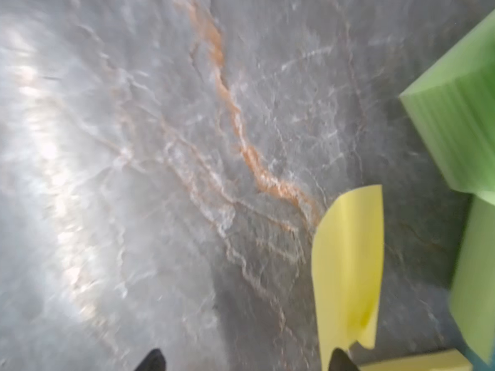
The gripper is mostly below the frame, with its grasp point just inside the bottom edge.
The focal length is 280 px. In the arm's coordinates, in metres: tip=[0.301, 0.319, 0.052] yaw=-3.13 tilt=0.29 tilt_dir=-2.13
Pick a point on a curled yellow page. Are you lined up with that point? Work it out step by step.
Curled yellow page: pixel (347, 259)
Going straight down, the gripper lands at: (232, 304)
Gap right in the picture ≈ 0.056 m
Gap up in the picture ≈ 0.018 m
Picture right, in the arm's axes = (cos(yaw), sin(yaw)) = (cos(-3.13), sin(-3.13)) = (-1.000, -0.012)
Picture up, in the arm's axes = (-sin(yaw), cos(yaw)) = (0.012, -1.000)
Move = gap right × picture right + gap up × picture up = 0.056 × (-1.000, -0.012) + 0.018 × (0.012, -1.000) = (-0.056, -0.019) m
Target = tip + move = (0.301, 0.319) + (-0.056, -0.019) = (0.245, 0.300) m
Distance to move = √((-0.056)² + (-0.019)²) = 0.059 m
Lined up (within 0.02 m)? 0.059 ≥ 0.02, so no
